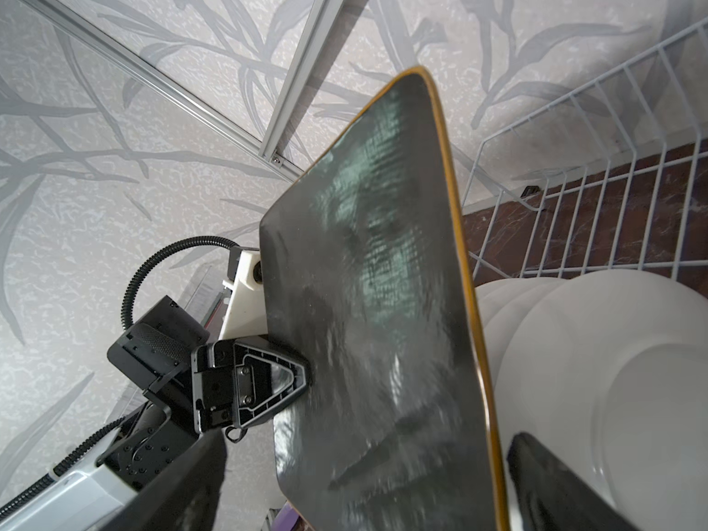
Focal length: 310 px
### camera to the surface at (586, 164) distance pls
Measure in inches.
17.0 inches.

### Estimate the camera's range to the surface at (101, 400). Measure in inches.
25.2 inches.

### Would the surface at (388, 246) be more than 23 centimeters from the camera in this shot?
No.

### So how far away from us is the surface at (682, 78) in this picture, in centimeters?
31.4 centimeters.

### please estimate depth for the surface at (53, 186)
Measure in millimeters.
637 millimeters.

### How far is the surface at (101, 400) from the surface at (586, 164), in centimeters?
95.4 centimeters.

